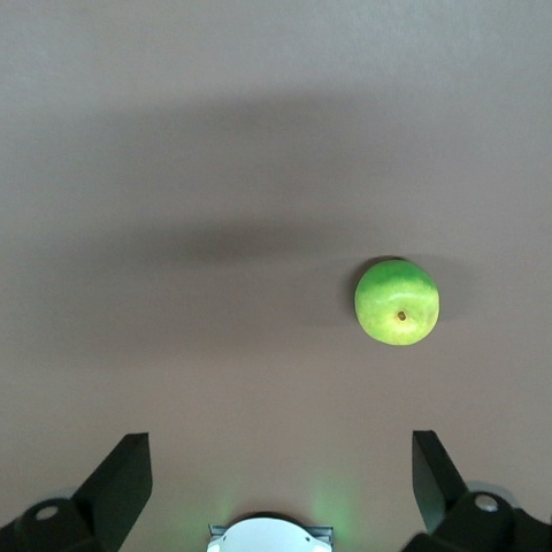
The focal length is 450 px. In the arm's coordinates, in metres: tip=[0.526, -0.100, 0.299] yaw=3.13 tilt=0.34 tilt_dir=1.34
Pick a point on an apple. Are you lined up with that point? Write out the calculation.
Apple: at (397, 301)
Going straight down, the gripper lands at: (319, 204)
Error right in the picture ≈ 0.075 m
Error up in the picture ≈ -0.074 m
Picture right, in the arm's axes = (cos(yaw), sin(yaw)) = (cos(3.13), sin(3.13)) = (-1.000, 0.012)
Picture up, in the arm's axes = (-sin(yaw), cos(yaw)) = (-0.012, -1.000)
Move = error right · picture right + error up · picture up = 0.075 · (-1.000, 0.012) + (-0.074) · (-0.012, -1.000) = (-0.074, 0.075) m
Goal = tip + move = (0.526, -0.100) + (-0.074, 0.075) = (0.452, -0.025) m
Length of the move = √((-0.074)² + 0.075²) = 0.105 m
Lined up (within 0.02 m)? 0.105 ≥ 0.02, so no
